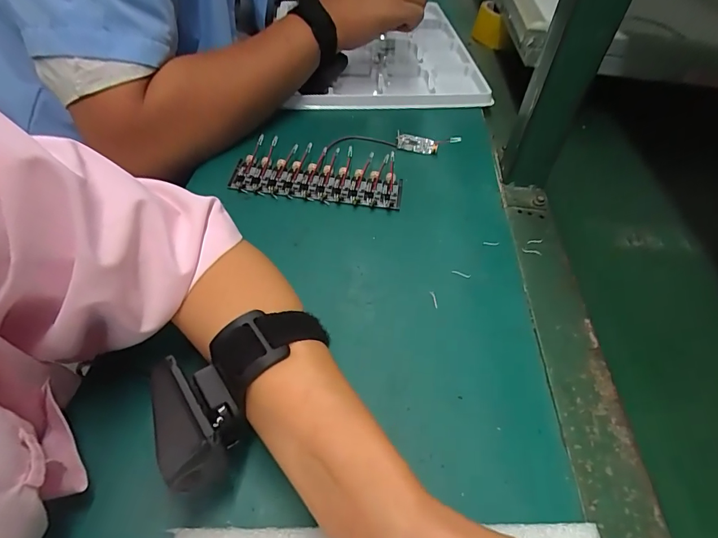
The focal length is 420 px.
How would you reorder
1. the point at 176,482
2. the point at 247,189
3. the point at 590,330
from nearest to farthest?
1. the point at 176,482
2. the point at 590,330
3. the point at 247,189

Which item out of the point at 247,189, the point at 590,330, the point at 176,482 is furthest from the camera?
the point at 247,189

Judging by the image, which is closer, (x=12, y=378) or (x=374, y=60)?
(x=12, y=378)

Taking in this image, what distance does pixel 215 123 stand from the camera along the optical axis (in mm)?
415

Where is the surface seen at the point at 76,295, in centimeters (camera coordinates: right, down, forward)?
(-13.3, 1.3, 20.3)

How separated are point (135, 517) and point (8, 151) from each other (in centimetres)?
18.9

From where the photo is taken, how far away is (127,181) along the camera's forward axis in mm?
231

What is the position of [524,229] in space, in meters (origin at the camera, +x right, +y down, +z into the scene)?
(0.158, -0.038, 0.390)

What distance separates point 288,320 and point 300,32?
353 millimetres

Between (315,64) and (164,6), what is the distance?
147mm

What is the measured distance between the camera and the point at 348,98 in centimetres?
51.3

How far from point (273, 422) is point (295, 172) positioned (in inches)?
10.91

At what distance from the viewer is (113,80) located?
36.1 cm

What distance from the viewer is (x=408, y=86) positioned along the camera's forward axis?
1.895 ft

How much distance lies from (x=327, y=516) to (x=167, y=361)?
0.126m

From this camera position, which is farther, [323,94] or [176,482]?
[323,94]

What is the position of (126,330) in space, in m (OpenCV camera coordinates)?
(-0.131, 0.035, 0.242)

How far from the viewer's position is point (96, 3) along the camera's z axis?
34.4 cm

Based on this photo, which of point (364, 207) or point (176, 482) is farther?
point (364, 207)

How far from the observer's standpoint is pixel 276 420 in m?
0.192

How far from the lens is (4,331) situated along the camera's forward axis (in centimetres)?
20.4

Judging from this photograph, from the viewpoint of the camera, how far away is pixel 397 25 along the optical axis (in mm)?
498

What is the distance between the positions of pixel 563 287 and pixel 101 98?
42.2 cm
